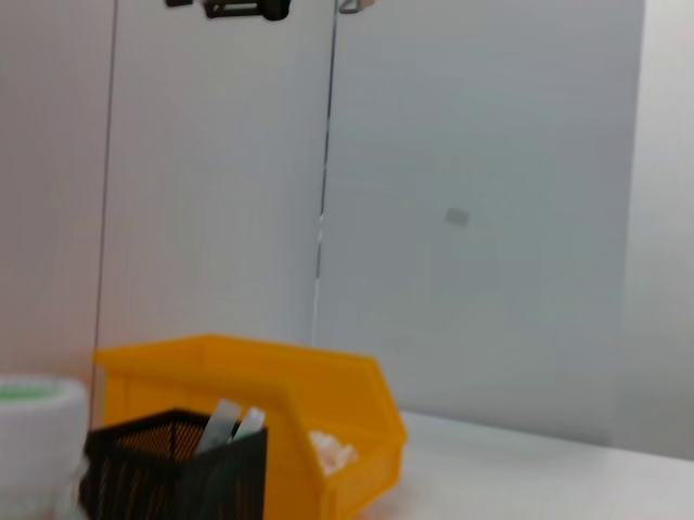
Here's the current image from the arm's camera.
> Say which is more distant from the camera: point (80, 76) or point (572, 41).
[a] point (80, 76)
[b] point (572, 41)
b
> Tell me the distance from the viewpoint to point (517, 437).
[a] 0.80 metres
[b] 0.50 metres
a
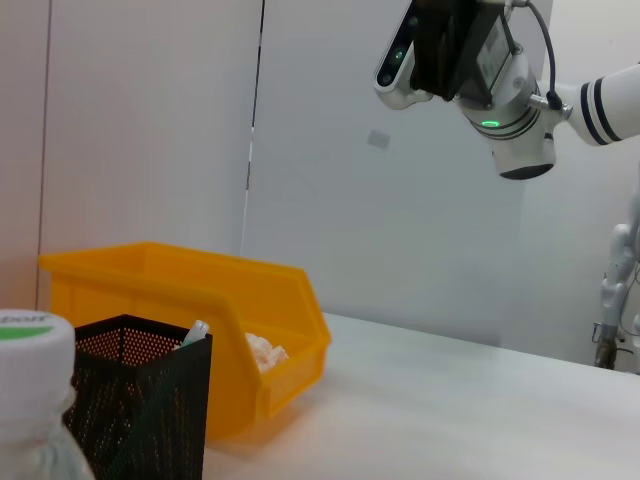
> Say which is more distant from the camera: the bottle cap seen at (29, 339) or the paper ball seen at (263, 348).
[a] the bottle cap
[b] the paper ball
b
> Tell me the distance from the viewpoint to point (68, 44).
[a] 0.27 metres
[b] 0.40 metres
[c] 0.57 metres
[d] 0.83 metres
c
